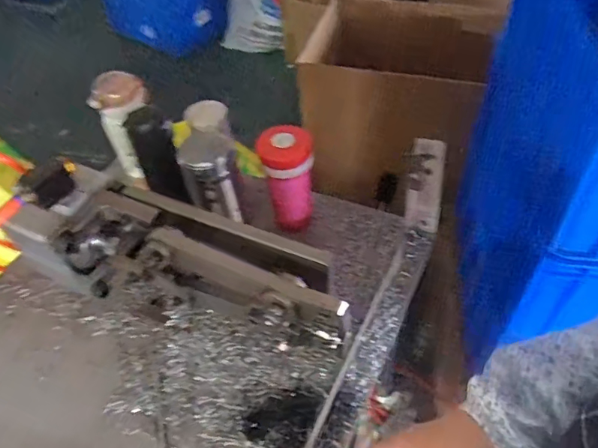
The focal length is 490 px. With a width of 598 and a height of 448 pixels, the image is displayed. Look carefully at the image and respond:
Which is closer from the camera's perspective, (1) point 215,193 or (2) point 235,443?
(2) point 235,443

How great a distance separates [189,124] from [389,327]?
0.412m

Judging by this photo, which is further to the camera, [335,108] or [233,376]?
[335,108]

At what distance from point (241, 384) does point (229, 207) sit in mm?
233

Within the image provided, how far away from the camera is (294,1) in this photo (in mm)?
2039

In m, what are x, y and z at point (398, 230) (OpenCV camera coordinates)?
(0.155, 0.010, 0.759)

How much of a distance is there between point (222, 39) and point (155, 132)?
1.845 metres

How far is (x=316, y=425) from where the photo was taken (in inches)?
22.47

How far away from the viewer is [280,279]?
0.485 meters

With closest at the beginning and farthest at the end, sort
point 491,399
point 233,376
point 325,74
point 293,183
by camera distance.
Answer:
point 491,399
point 233,376
point 293,183
point 325,74

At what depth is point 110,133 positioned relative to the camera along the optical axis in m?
0.765

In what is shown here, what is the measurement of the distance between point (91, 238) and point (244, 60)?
2018mm

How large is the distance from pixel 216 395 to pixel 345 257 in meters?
0.272

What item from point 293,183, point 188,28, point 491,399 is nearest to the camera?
point 491,399

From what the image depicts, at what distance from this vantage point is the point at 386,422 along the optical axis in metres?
1.210

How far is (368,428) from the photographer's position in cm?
119.4

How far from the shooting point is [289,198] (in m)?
0.742

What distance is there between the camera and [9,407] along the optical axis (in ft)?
2.047

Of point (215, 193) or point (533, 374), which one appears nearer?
point (533, 374)

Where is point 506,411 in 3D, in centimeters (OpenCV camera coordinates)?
(13.5, 12.2, 31.6)

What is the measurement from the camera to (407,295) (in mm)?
702

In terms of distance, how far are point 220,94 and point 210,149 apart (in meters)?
2.186

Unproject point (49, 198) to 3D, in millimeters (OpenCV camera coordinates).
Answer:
(-285, -29, 558)
